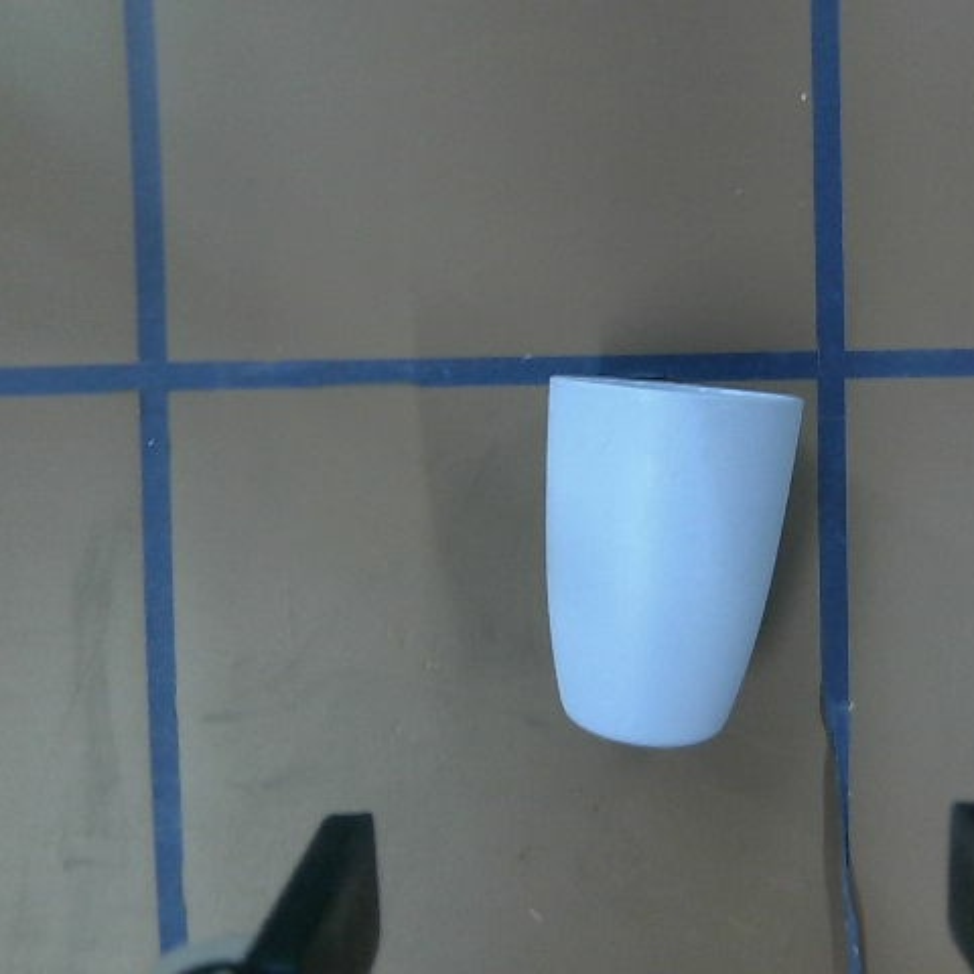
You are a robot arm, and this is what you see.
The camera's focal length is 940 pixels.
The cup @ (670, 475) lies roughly 12.1 cm from the fingertips.
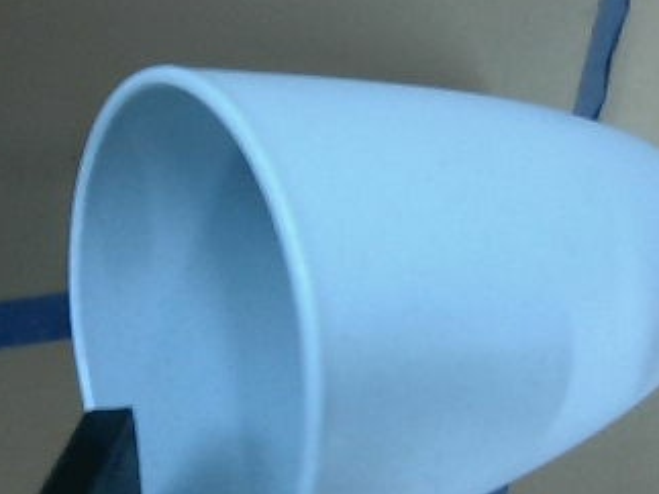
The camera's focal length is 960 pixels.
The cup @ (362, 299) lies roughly 5.0 cm from the fingertips.
